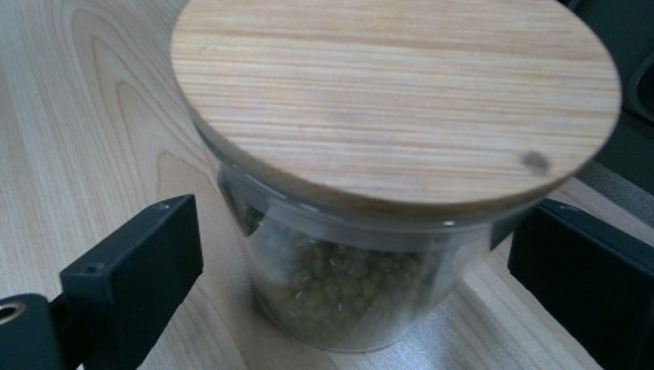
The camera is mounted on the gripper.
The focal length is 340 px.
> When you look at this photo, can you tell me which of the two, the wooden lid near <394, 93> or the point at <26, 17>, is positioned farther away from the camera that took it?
the point at <26, 17>
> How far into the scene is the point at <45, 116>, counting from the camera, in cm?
Around 16.7 cm.
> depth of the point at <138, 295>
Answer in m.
Roughly 0.064 m.
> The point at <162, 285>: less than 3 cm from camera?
no
